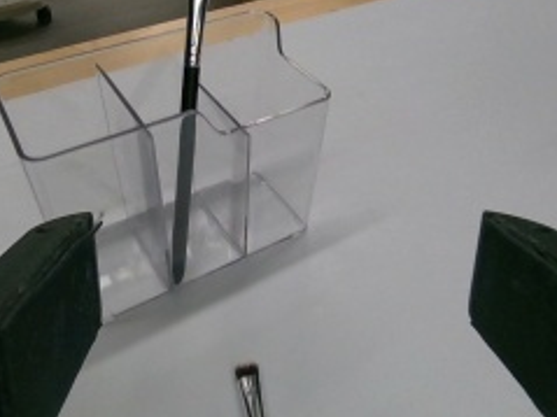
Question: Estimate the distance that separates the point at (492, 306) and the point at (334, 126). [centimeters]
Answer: 26.3

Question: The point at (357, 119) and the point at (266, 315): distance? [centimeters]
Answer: 17.3

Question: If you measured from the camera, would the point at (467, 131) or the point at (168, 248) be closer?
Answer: point at (168, 248)

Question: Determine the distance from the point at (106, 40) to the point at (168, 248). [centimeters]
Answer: 31.5

